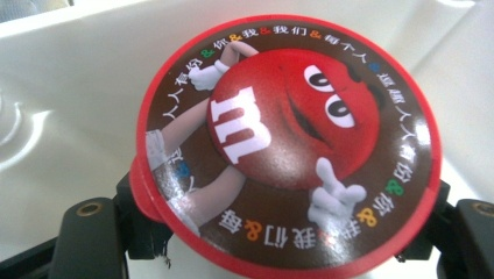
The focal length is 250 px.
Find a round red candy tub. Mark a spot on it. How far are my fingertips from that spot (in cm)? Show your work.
Where the fingertips would meet: pixel (266, 154), depth ≈ 11.2 cm
Round red candy tub: pixel (291, 144), depth ≈ 4.7 cm
Ahead = object depth − fingertip depth = 4.7 − 11.2 = -6.5 cm
Right of the fingertips ≈ 0.0 cm
Down from the fingertips ≈ -0.6 cm
Distance = √(ahead² + right² + down²) = √((-6.5)² + 0.0² + (-0.6)²) = 6.5 cm
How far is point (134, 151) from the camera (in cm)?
11.1
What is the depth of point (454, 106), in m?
0.121
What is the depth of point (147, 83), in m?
0.083
